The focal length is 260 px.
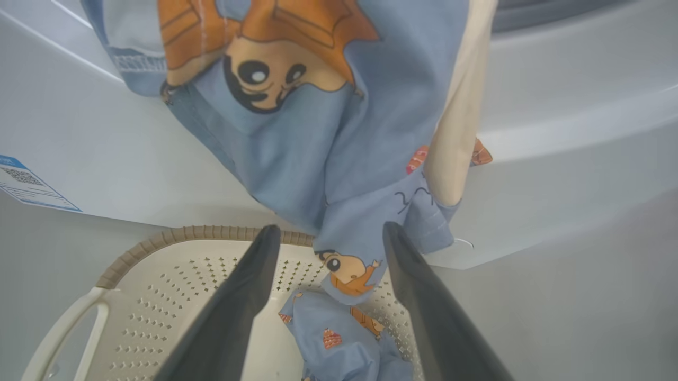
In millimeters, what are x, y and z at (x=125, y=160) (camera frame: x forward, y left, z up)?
(189, 157, 17)

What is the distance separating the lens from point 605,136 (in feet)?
0.511

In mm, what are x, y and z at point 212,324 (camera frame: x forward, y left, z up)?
(62, 30, -34)

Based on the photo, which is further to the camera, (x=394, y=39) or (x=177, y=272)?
(x=177, y=272)

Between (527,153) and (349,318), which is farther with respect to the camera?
(349,318)

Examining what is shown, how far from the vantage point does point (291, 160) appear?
117mm

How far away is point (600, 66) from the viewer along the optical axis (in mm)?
135

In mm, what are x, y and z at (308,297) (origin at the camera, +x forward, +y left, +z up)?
(276, 31, -121)

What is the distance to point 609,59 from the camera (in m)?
0.131

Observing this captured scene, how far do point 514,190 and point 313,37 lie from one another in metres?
0.200

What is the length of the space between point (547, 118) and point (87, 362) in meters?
0.329

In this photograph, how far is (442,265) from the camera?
1.288ft

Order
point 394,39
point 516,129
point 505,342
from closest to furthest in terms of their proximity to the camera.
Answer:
1. point 394,39
2. point 516,129
3. point 505,342

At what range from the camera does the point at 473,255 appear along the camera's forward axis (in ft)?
1.148

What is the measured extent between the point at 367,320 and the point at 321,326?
51 mm

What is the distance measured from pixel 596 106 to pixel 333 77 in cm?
16.7

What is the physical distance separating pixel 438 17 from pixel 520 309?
0.496 m

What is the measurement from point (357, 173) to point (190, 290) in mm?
245

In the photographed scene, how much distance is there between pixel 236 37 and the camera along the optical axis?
3.12 inches

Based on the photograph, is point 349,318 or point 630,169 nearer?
point 630,169

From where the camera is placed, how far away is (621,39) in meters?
0.124

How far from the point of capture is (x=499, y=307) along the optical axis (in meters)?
0.401

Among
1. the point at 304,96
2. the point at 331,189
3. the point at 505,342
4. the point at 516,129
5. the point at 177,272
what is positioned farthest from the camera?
the point at 505,342
